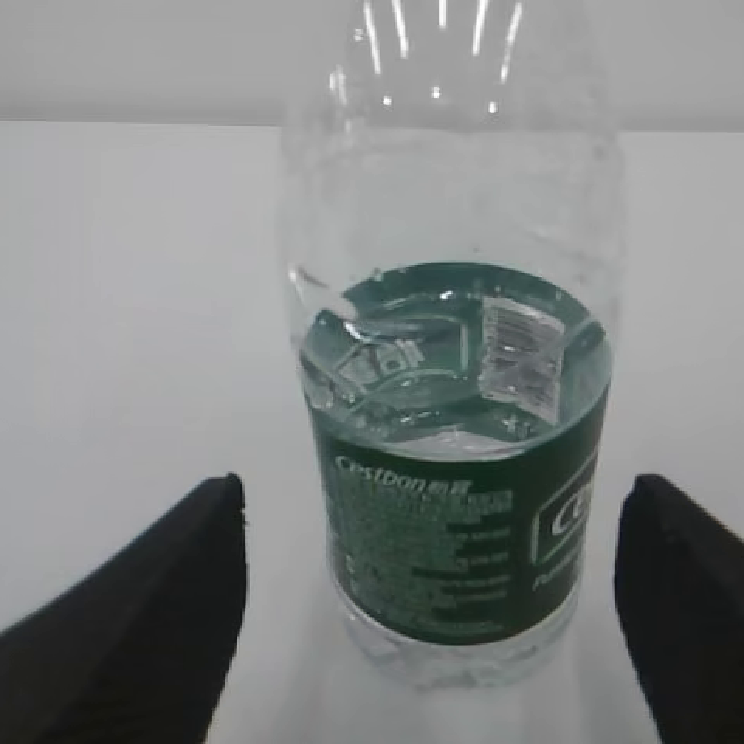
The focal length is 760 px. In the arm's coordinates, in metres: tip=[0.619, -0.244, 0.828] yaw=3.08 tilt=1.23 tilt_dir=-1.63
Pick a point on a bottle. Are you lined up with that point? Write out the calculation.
Bottle: at (454, 467)
Going straight down, the gripper lands at: (426, 578)
Offset right in the picture ~ 0.005 m
Offset up in the picture ~ 0.005 m
Picture right, in the arm's axes = (cos(yaw), sin(yaw)) = (cos(3.08), sin(3.08)) = (-0.998, 0.062)
Picture up, in the arm's axes = (-sin(yaw), cos(yaw)) = (-0.062, -0.998)
Move = offset right * picture right + offset up * picture up = 0.005 * (-0.998, 0.062) + 0.005 * (-0.062, -0.998) = (-0.005, -0.005) m
Target = tip + move = (0.619, -0.244) + (-0.005, -0.005) = (0.614, -0.249) m
Distance to move = sqrt((-0.005)**2 + (-0.005)**2) = 0.007 m
Lined up (within 0.02 m)? 0.007 < 0.02, so yes
